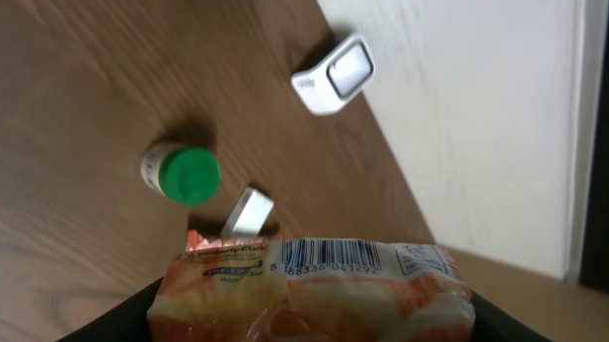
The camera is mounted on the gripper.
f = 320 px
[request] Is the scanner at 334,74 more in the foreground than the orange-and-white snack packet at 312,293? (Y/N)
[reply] N.
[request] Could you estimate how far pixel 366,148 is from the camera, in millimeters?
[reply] Around 743 millimeters.
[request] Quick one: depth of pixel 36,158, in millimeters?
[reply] Maybe 325 millimeters.
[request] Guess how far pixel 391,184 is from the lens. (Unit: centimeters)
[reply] Pixel 391,184 sits about 85.0 centimeters away.
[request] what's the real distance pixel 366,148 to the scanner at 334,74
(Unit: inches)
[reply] About 10.3 inches, straight-line.
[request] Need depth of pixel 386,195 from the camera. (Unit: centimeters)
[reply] The camera is 83.8 centimeters from pixel 386,195.
